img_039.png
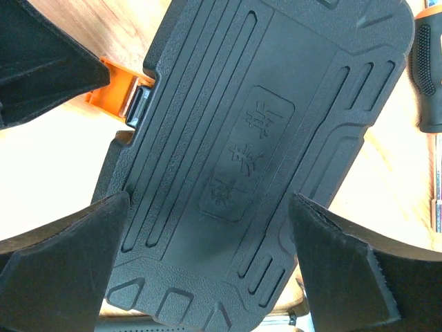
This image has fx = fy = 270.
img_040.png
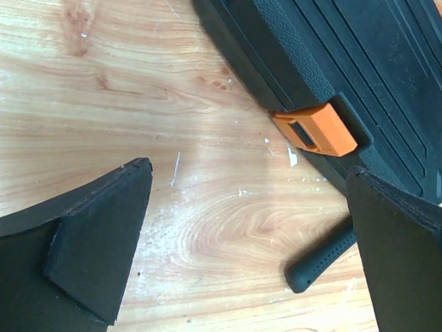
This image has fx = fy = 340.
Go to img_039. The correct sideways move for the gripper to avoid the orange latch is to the right.
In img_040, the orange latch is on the right.
